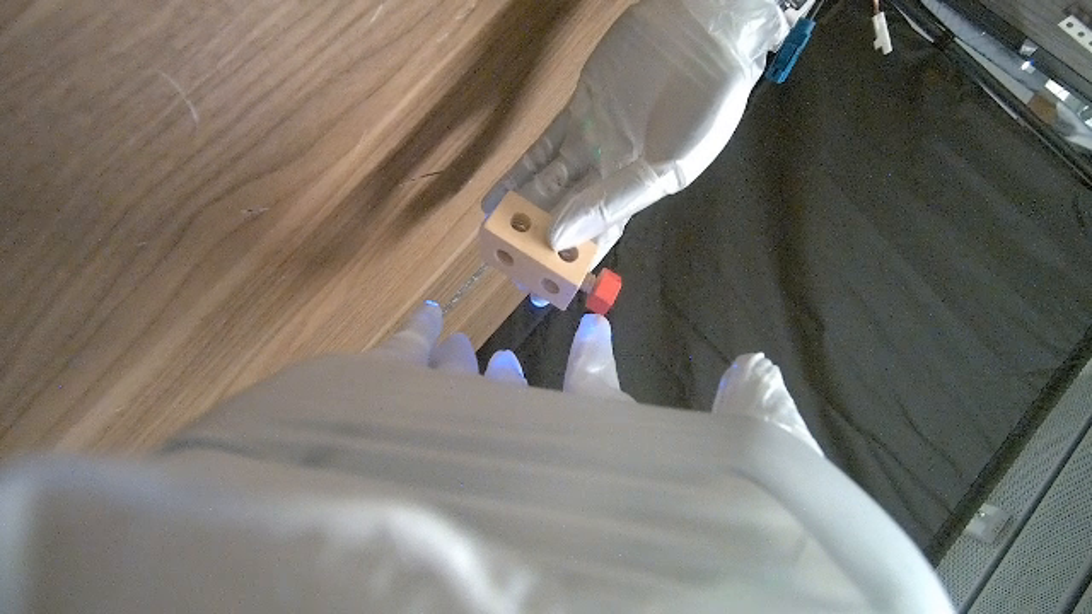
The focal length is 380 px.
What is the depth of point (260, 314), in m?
0.24
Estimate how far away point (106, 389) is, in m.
0.19
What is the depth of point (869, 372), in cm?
71.1
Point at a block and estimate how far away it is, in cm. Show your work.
Pixel: (531, 249)
Edge pixels: (486, 220), (581, 282)
Size in pixels = sqrt((581 - 486)^2 + (282 - 220)^2) = 113 px
True size: about 6.4 cm
Distance from the camera = focal length * true size / size in pixels = 380 * 6.4 / 113 = 21.5 cm
